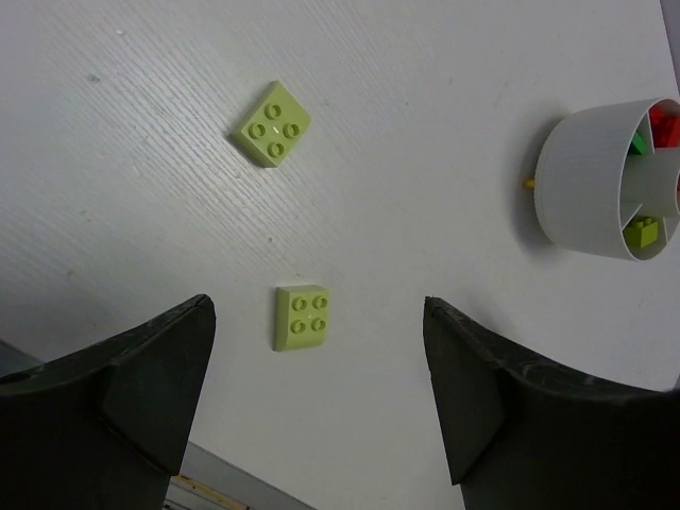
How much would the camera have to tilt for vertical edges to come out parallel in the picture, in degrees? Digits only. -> 56
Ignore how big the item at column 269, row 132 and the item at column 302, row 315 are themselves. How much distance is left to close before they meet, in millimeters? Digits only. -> 80
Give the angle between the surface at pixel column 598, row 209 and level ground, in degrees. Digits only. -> 90
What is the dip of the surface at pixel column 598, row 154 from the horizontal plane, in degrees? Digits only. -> 88
